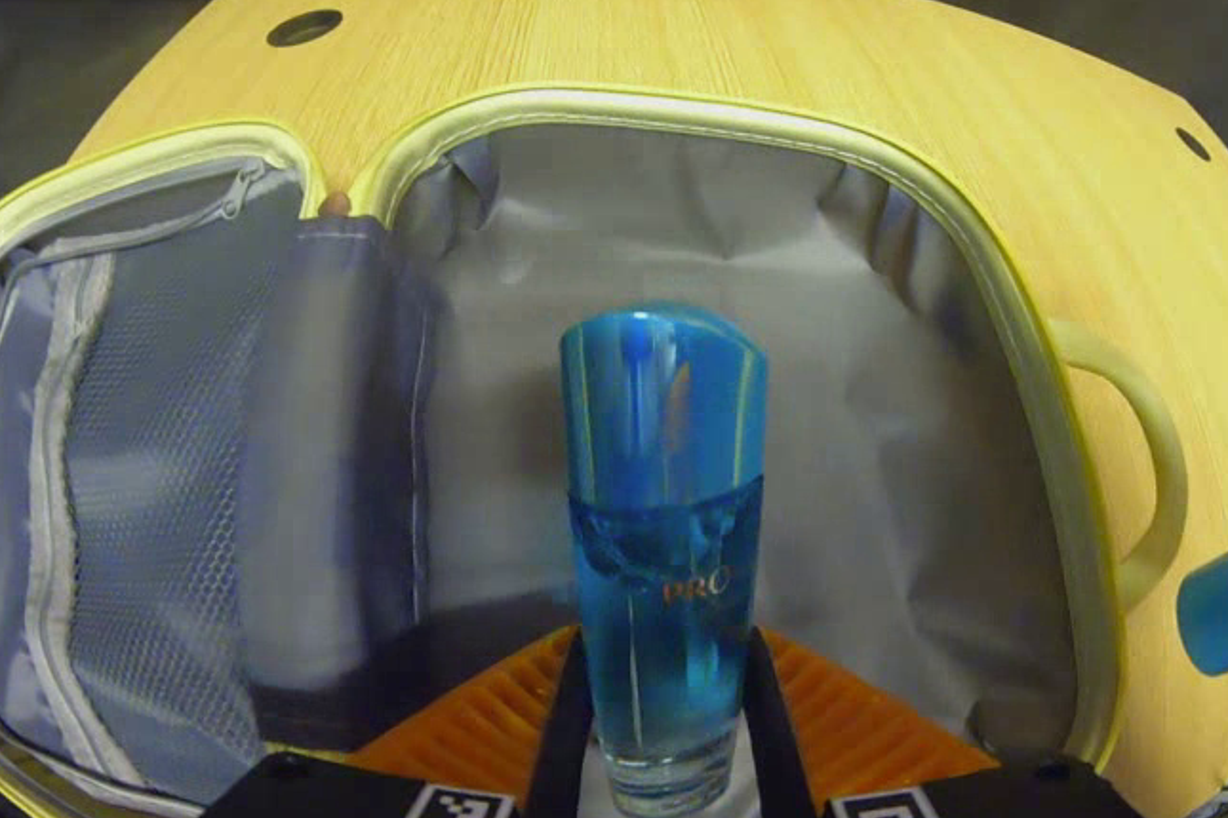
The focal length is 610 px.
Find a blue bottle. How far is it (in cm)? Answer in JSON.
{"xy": [661, 364], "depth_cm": 9.8}
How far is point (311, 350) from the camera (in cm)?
14.5
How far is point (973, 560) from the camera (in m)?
0.185
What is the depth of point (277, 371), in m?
0.140
